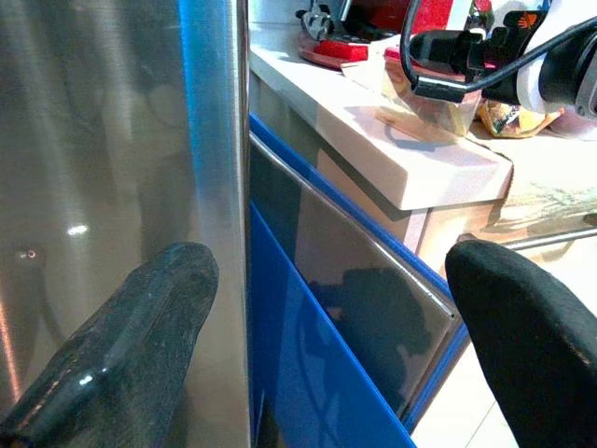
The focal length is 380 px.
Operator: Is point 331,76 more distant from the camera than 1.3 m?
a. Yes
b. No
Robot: b
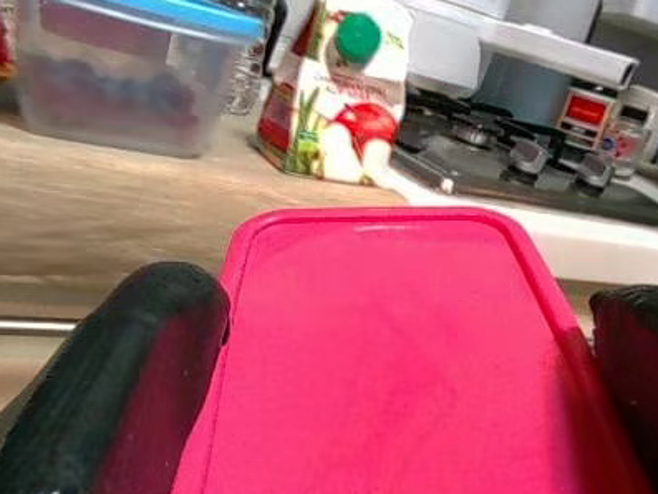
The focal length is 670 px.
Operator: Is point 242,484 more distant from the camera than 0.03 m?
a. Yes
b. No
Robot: a
